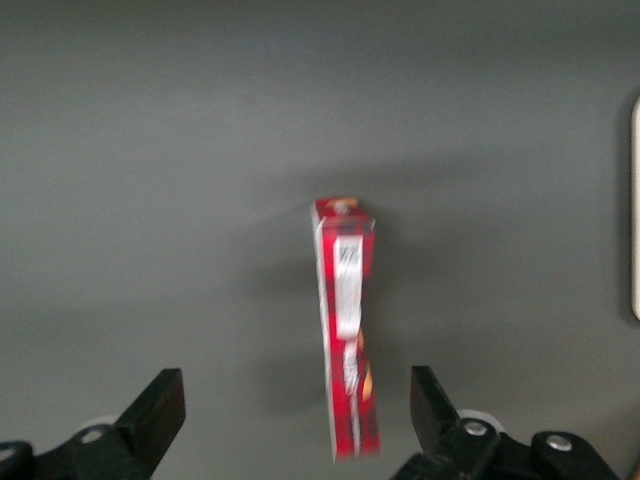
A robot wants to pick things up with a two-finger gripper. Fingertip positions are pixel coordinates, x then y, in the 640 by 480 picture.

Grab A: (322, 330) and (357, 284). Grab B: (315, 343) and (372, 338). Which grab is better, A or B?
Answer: B

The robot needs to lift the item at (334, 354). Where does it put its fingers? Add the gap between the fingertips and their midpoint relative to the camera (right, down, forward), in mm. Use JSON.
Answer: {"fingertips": [[311, 338], [373, 332]], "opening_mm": 54, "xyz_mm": [17, 77, 332]}

